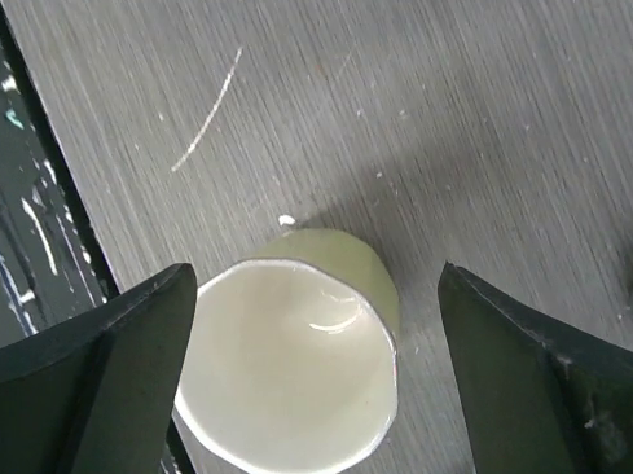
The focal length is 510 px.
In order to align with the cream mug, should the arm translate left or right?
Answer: Left
